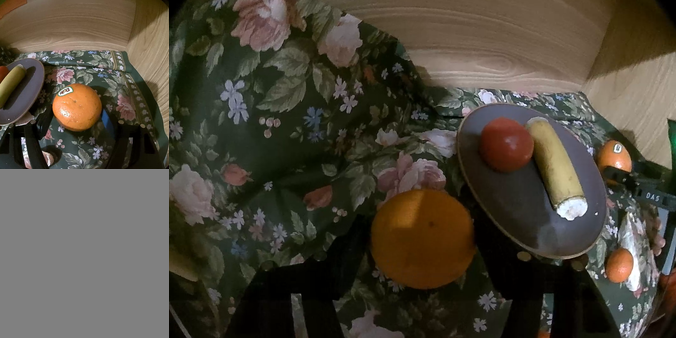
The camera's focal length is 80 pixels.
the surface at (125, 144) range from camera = 4.4 cm
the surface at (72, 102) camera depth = 8.5 cm
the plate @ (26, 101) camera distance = 11.4 cm
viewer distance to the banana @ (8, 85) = 10.8 cm
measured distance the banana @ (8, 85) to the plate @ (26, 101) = 5.8 cm
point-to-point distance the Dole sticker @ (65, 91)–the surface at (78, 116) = 3.4 cm
